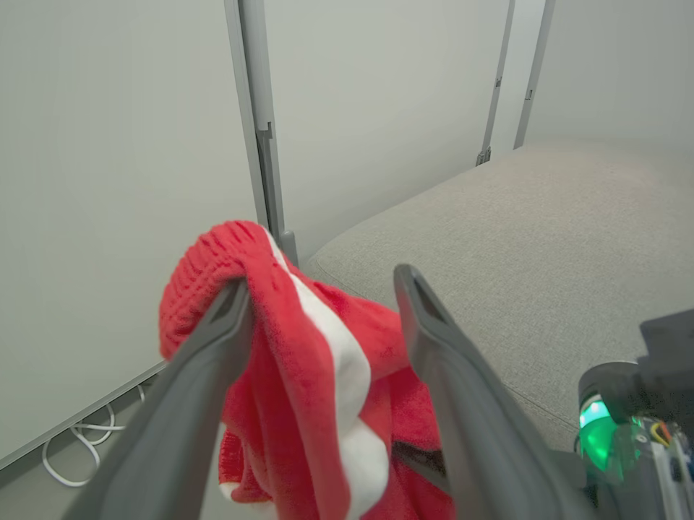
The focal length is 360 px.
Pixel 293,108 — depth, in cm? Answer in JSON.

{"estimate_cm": 73.4}

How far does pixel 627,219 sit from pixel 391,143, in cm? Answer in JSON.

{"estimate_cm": 60.6}

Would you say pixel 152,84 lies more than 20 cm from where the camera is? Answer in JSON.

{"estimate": true}

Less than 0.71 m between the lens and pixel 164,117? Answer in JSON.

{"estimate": true}

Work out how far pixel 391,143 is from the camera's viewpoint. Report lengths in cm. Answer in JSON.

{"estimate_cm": 101.7}

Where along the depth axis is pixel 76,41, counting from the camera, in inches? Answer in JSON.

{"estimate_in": 17.3}

